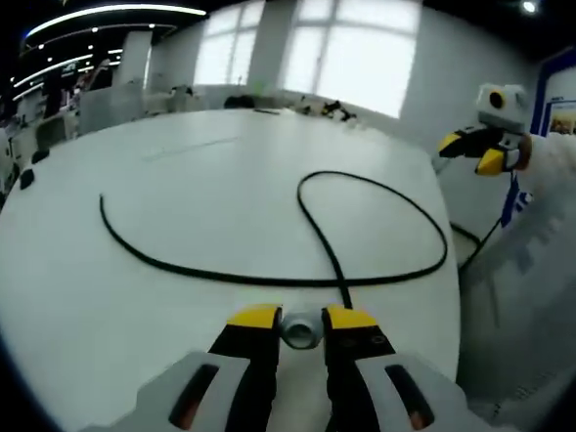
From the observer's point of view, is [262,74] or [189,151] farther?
[262,74]

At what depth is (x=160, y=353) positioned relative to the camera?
9.6 centimetres

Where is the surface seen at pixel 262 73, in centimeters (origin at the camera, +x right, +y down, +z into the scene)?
(-40.2, -206.7, 249.4)

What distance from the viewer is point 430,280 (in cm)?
19.5

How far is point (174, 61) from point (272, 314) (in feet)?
17.859

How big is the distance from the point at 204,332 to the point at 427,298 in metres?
0.213

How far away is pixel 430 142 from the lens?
5.848ft

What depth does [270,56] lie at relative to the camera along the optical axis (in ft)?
7.563

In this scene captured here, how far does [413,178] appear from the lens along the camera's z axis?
0.558m

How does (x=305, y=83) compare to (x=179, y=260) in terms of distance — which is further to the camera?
(x=305, y=83)

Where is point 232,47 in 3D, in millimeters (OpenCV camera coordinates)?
(-978, -2782, 2501)

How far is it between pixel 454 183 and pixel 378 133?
4.324ft

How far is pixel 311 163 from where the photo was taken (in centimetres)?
45.6

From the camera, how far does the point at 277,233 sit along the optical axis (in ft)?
0.755

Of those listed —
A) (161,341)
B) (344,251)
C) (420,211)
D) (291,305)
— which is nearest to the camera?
(161,341)

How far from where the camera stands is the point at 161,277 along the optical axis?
0.490 feet

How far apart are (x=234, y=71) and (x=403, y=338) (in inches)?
144.72

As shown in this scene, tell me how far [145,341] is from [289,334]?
10.6 cm

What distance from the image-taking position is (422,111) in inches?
66.45

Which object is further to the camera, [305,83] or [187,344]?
[305,83]

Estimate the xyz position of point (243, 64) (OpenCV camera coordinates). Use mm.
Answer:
(-745, -2356, 2566)

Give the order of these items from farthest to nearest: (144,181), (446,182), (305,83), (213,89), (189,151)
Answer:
1. (213,89)
2. (305,83)
3. (446,182)
4. (189,151)
5. (144,181)

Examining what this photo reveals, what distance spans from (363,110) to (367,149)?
5.576ft
